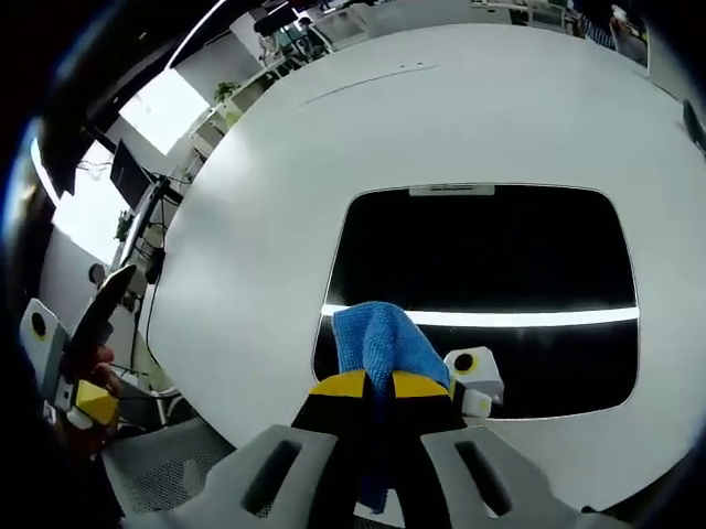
Range to the spot at pixel (516, 335)?
A: 58 millimeters B: 109 millimeters
Answer:
B
At what distance from the camera does the spot at pixel (399, 151) appear?
A: 103 millimeters B: 52 millimeters C: 206 millimeters
Answer:
C
Please verify whether the lens is less than 400 millimeters from the spot at pixel (314, 290).
A: Yes B: No
Answer:
A
How far from the camera would you say the spot at pixel (324, 97) is?
A: 347 millimeters B: 2062 millimeters C: 1138 millimeters D: 628 millimeters
Answer:
A
Who's farther from the camera here, the spot at pixel (547, 327) or the spot at pixel (301, 154)?
A: the spot at pixel (547, 327) B: the spot at pixel (301, 154)
Answer:
B
I'd like the distance from the camera to the spot at pixel (455, 354).
A: 117 millimeters B: 360 millimeters C: 205 millimeters D: 67 millimeters
Answer:
A
